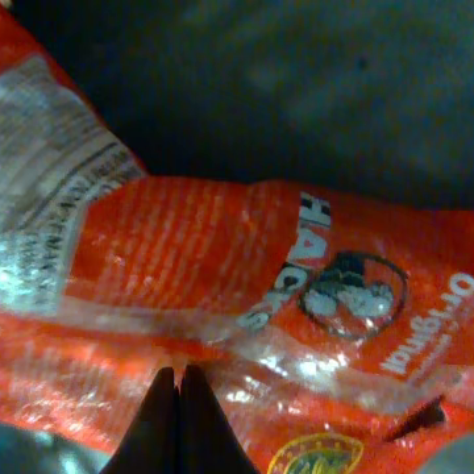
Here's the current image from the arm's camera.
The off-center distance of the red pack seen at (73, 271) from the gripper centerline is 0.7 in to the left.
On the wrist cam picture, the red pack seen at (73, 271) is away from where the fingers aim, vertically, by 1.4 in up.
